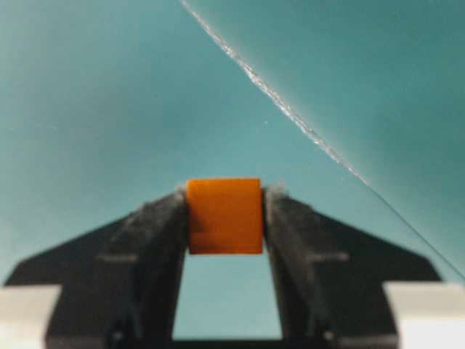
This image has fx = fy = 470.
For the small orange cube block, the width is 2.2 cm.
